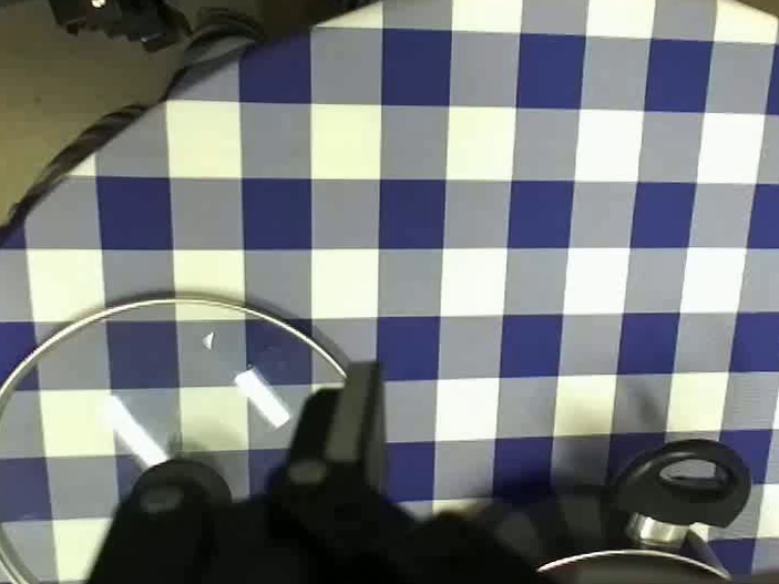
Input: In the real world, how long is the handle located at column 668, row 497 (millimetres)? No need to be exact.
Output: 77mm
